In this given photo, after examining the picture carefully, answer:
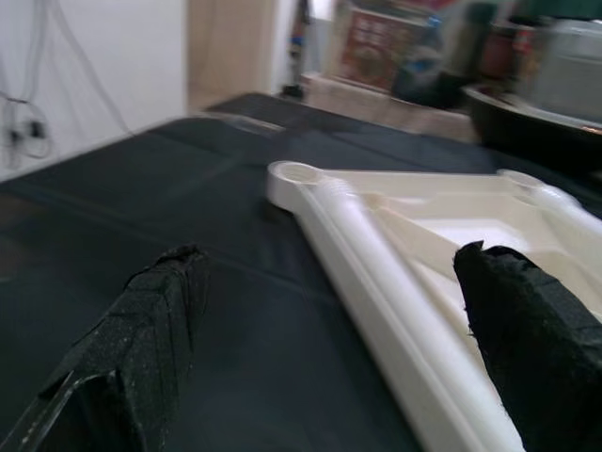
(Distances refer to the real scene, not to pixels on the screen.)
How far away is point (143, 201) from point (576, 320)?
0.35m

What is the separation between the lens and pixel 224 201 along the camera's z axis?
0.37 m

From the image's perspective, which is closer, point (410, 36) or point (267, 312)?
point (267, 312)

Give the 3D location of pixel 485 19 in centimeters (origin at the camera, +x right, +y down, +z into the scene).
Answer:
(45.1, -50.6, 93.4)

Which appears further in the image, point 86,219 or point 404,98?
point 404,98

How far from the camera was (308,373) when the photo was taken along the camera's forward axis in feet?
0.71

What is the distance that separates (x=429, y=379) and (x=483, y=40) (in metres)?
1.01

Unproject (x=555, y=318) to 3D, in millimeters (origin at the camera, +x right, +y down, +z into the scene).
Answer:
(45, 17, 67)

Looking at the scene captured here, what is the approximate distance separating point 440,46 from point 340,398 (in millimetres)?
1002

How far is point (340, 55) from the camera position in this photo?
3.523 ft

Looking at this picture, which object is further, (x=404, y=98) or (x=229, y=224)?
(x=404, y=98)

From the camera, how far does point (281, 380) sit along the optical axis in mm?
210

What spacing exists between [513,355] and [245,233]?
273mm

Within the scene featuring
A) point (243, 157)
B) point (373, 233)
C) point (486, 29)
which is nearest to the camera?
point (373, 233)

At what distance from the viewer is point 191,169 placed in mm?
427

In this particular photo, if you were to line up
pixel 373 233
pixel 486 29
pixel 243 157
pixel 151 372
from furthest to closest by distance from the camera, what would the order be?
pixel 486 29
pixel 243 157
pixel 373 233
pixel 151 372

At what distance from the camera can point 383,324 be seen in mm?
228

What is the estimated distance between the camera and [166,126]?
1.735 ft

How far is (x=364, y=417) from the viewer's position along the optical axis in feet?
0.65

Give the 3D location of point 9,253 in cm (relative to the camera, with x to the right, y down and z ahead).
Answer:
(-20.7, 2.1, 26.4)

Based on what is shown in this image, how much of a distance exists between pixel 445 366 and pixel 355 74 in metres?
1.01

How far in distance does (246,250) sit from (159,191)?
125 mm

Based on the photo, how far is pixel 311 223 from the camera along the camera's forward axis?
32.7cm
